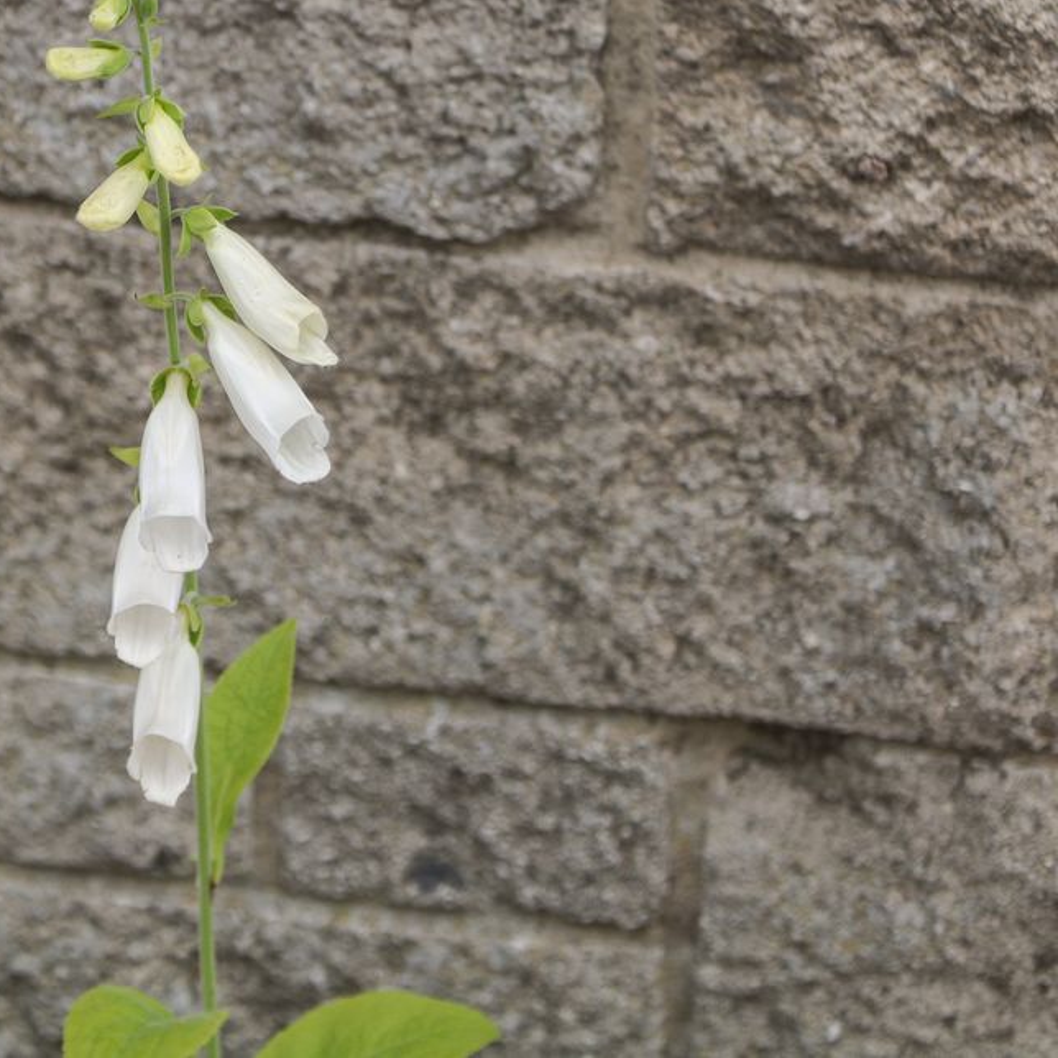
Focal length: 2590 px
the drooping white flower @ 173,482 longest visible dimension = 4.9 centimeters
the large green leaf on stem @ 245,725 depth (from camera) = 71.1 centimeters
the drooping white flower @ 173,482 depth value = 63.0 centimeters
